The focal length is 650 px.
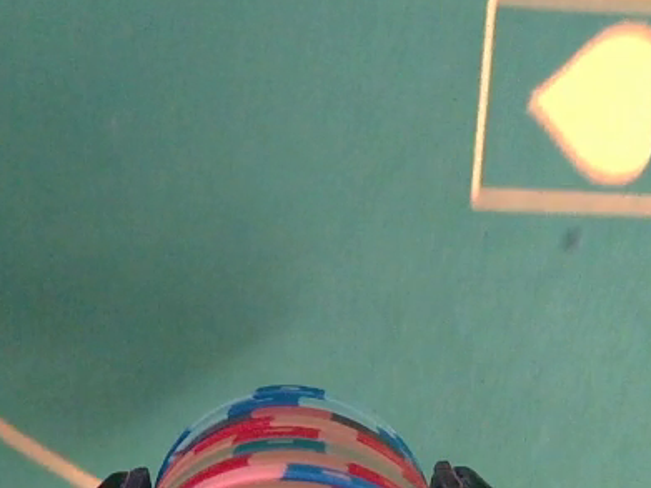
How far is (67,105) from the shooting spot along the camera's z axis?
12.8 centimetres

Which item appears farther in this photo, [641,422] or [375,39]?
[641,422]

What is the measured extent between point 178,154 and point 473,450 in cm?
9.3

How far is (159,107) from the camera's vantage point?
130 mm

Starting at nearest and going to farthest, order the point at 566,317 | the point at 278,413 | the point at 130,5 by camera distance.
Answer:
1. the point at 278,413
2. the point at 130,5
3. the point at 566,317

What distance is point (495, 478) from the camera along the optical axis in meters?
0.152

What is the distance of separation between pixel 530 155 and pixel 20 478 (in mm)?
131

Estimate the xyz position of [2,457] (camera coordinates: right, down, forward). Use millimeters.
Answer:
(-71, 47, 137)

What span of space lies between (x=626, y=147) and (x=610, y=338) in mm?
42

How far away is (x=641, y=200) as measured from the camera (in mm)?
145

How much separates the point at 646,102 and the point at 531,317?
2.02 inches

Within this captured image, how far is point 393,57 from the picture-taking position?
13.4 centimetres

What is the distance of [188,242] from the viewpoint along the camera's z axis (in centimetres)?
13.5

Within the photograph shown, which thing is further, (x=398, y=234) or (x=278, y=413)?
(x=398, y=234)

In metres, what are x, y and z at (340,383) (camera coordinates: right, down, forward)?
(0.003, 0.031, 0.144)

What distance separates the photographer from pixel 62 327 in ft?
0.442

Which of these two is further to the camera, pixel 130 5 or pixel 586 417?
pixel 586 417

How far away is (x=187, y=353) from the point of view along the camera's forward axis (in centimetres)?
13.9

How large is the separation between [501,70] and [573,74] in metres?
0.015

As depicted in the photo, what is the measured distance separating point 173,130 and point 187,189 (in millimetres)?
12

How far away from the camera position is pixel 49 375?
13.6 cm

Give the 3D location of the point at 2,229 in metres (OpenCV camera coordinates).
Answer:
(-0.066, -0.003, 0.130)

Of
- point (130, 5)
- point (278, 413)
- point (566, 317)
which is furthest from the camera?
point (566, 317)
